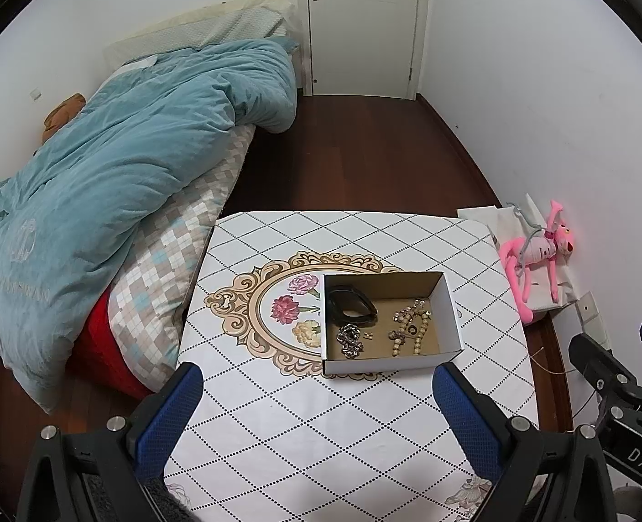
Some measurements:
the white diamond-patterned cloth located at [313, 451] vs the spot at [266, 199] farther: The spot at [266, 199]
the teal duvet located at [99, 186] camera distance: 35.6 centimeters
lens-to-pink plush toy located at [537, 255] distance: 71.3 centimeters
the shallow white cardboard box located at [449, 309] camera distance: 34.8 centimeters
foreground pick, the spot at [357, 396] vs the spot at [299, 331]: The spot at [357, 396]
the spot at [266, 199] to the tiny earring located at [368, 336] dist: 98.3 centimeters
